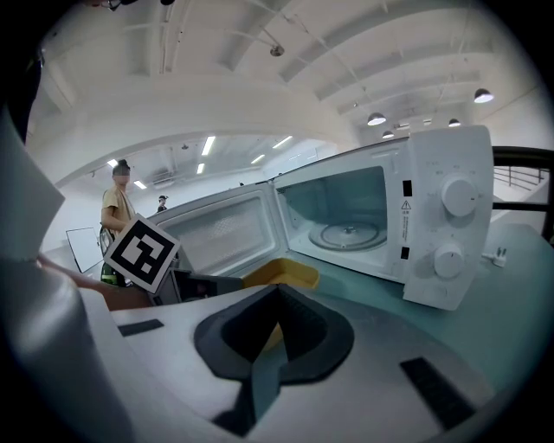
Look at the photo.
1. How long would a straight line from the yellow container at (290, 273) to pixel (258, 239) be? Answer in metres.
Best guess: 0.157 m.
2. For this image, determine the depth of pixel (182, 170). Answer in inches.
Somewhere near 167.7 in.
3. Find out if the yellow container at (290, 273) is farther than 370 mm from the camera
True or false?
False.
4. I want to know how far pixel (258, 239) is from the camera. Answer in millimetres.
That's 386 mm.
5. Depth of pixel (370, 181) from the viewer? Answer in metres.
Pixel (370, 181) sits about 0.382 m away.
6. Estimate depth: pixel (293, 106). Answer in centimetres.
Pixel (293, 106) sits about 265.6 cm away.
